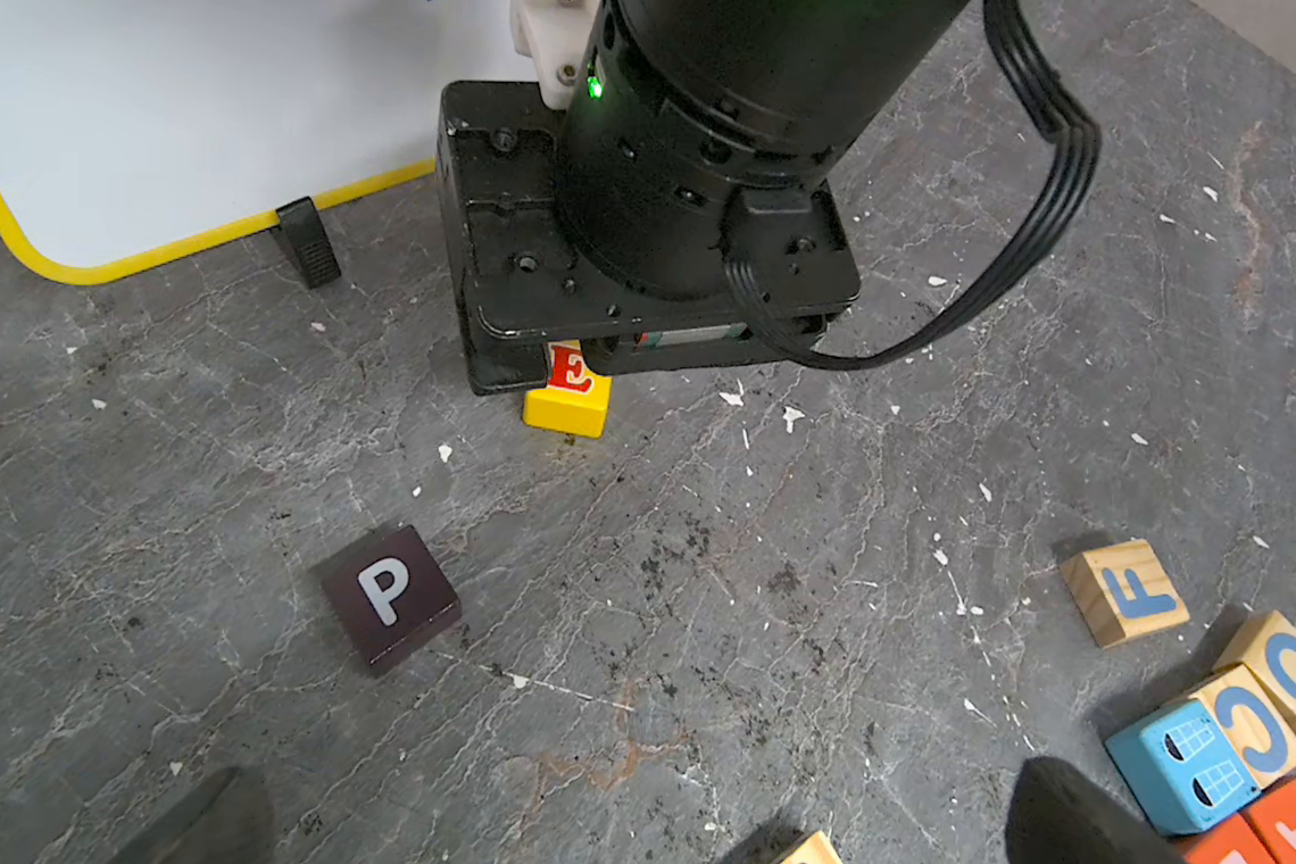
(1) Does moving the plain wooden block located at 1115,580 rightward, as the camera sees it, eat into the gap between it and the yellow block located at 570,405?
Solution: no
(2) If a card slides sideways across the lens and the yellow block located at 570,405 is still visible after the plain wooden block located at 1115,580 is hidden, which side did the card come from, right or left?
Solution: right
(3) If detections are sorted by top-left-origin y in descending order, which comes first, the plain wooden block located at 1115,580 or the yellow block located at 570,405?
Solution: the plain wooden block
